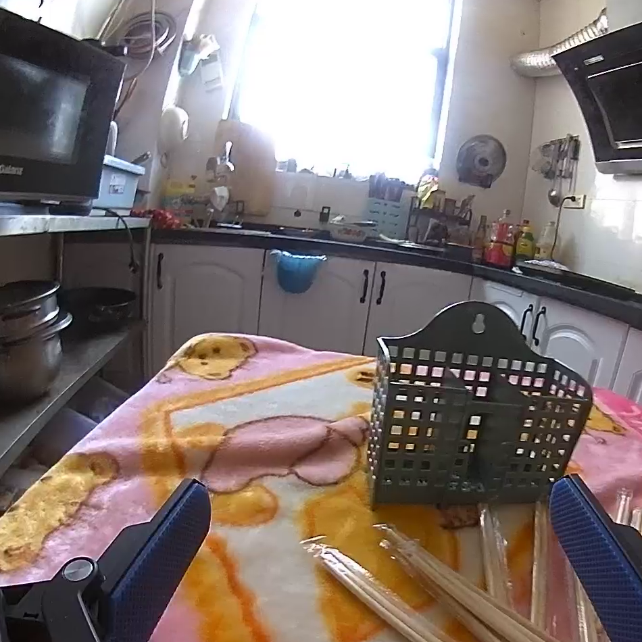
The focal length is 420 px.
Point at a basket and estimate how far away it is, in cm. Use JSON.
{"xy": [474, 418], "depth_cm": 32.0}
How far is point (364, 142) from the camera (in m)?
1.924
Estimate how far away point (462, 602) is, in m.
0.221
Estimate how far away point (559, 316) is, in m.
1.160
